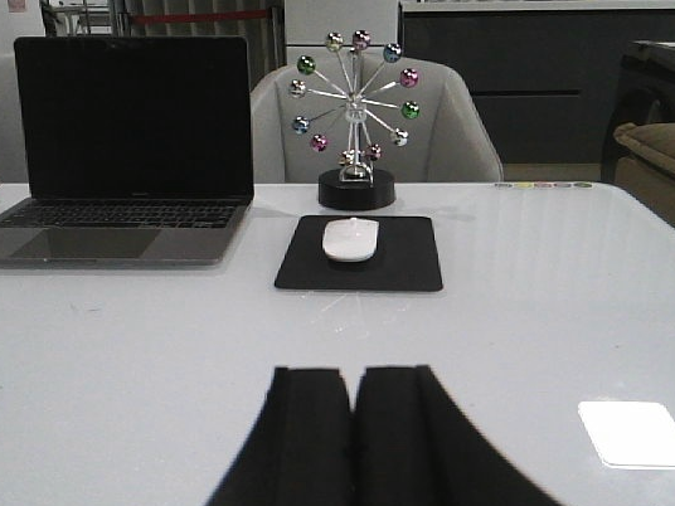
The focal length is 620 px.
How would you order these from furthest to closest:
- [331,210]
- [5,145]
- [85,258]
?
[5,145], [331,210], [85,258]

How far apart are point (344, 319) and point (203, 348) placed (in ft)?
0.401

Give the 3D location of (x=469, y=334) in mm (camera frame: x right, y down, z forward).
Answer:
(109, 67, 514)

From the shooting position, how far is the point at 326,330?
0.525 meters

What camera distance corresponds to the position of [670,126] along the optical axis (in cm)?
149.3

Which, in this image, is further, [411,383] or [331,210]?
[331,210]

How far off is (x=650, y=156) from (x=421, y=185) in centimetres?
86.4

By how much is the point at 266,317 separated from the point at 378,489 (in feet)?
1.531

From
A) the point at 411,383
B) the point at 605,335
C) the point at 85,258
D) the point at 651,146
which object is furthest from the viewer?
the point at 651,146

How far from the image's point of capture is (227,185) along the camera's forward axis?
82.1cm

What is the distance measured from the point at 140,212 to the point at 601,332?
543mm

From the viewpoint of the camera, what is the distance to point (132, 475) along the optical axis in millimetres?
374

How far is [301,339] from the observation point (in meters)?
0.513

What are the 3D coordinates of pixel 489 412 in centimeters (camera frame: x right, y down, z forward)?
(10.3, 10.8, 42.1)

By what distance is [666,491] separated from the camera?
354 mm

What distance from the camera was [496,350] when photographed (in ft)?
1.612

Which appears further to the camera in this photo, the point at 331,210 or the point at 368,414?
the point at 331,210

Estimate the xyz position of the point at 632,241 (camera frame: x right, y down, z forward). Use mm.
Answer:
(328, -13, 692)

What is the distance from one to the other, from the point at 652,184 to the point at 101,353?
134.6 cm

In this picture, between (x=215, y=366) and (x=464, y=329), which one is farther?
(x=464, y=329)

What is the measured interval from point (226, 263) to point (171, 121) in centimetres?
25.5

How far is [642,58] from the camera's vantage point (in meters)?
2.019

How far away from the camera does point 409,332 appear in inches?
20.39
